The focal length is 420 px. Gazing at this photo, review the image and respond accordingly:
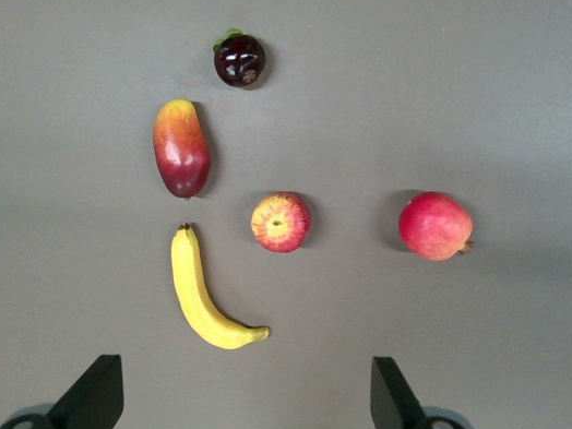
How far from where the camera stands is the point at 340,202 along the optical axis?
0.55 m

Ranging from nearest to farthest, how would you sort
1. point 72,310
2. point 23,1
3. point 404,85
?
point 404,85 < point 23,1 < point 72,310

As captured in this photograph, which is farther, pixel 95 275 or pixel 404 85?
pixel 95 275

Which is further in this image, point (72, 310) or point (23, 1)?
point (72, 310)

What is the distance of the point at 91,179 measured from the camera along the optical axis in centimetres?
59.2

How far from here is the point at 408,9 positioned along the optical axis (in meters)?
0.50

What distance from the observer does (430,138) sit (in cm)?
51.9

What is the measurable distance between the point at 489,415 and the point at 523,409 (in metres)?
0.04

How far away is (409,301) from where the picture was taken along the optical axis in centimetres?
55.9

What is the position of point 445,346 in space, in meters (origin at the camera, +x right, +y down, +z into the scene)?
(0.212, 0.175, 0.564)

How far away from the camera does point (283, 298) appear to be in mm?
584

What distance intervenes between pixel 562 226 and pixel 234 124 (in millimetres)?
423

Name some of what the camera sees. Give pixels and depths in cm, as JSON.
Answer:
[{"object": "banana", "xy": [199, 299], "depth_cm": 56.6}, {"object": "apple", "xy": [281, 223], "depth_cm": 50.0}]

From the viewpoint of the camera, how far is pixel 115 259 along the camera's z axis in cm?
61.0

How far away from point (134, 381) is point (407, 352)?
41.2 centimetres

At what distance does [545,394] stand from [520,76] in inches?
15.93

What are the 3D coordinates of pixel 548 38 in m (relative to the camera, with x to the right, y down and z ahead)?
(0.294, -0.197, 0.481)

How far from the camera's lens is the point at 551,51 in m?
0.48
